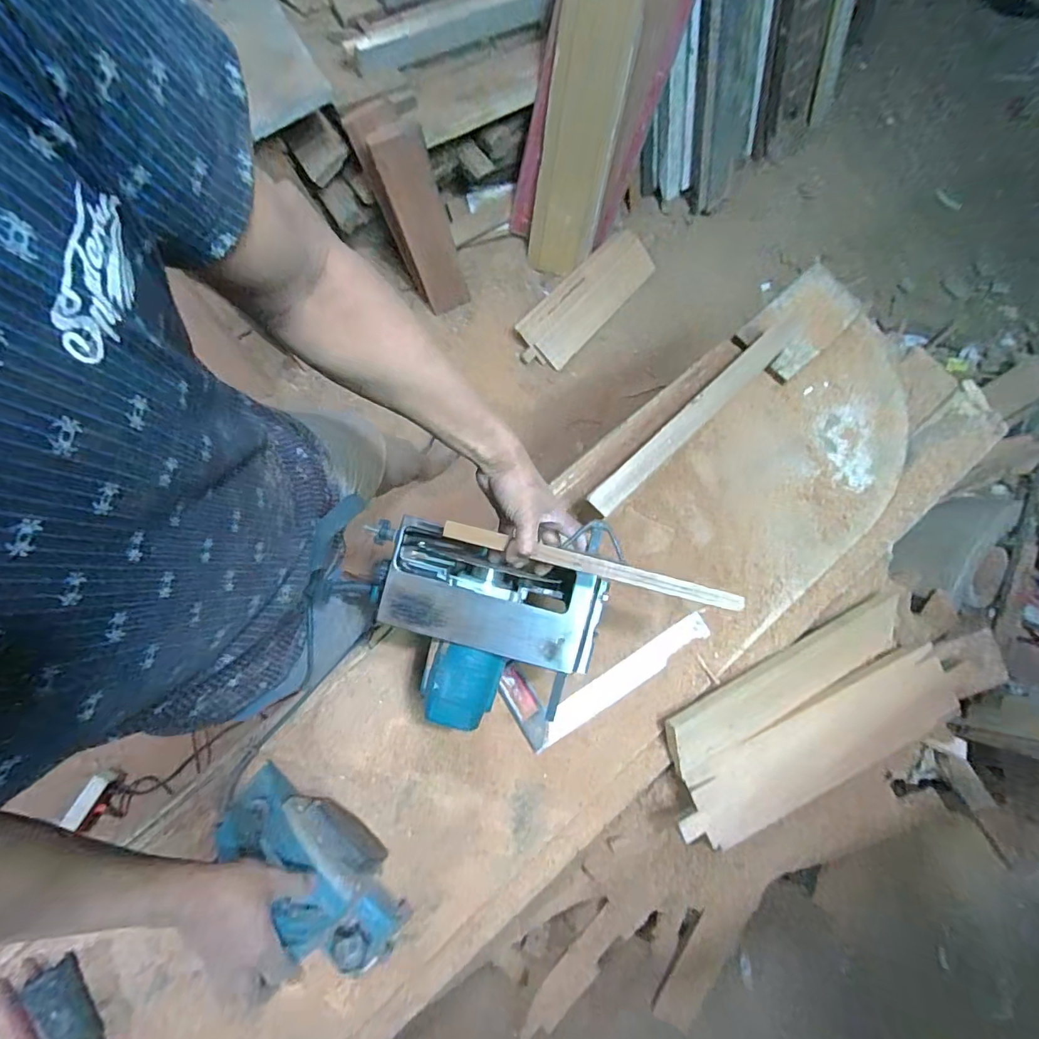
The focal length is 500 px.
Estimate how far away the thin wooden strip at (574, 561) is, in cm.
51.7
